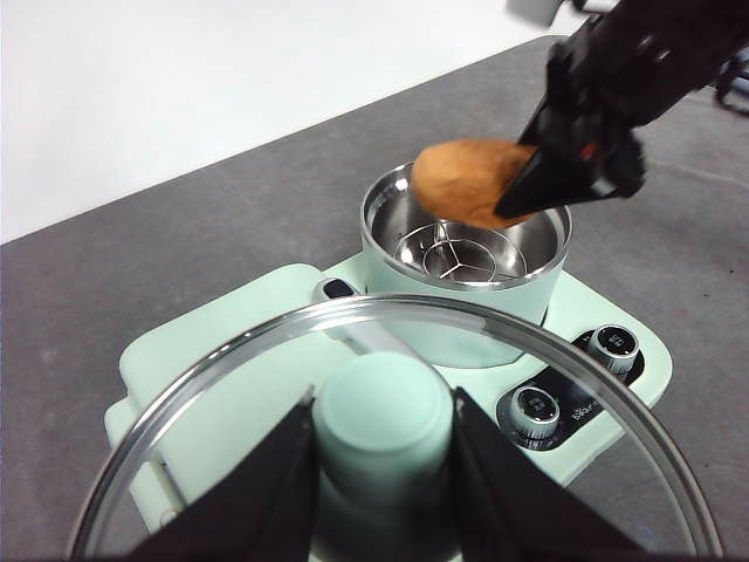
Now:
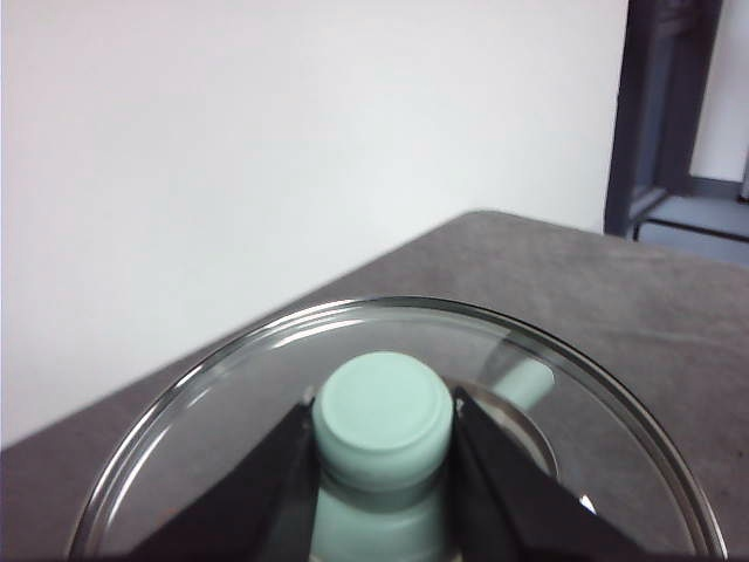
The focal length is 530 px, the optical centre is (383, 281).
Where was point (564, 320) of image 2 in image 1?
hidden
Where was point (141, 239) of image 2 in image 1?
[244, 23]
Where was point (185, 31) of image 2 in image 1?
out of view
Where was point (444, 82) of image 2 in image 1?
out of view
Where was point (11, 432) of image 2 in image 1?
[139, 180]
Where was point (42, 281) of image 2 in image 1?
[165, 52]
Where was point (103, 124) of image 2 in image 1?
out of view
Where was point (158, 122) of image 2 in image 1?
out of view
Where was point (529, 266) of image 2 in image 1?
hidden
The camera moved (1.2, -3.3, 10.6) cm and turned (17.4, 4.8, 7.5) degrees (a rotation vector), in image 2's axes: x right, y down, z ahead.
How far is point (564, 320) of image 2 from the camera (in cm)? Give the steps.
In image 1: hidden, so can't triangulate
Depth ≈ 65.5 cm
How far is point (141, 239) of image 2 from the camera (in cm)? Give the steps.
In image 1: (244, 23)
Lens distortion: small
With the camera's turn undone = (244, 23) rotated by (-17.4, -4.8, -7.5) degrees = (189, 218)
Shift in x = 189 − 141 = 48 px
Pixels from centre = 189 − 383 = -194 px
Depth = (focal length × move right − pixels from centre × move ahead) ÷ shift = (530 × 1.2 − (-194) × 10.6) ÷ 48 = (636 − (-2056.4)) ÷ 48 = 2692.4 ÷ 48 = 56.1 cm
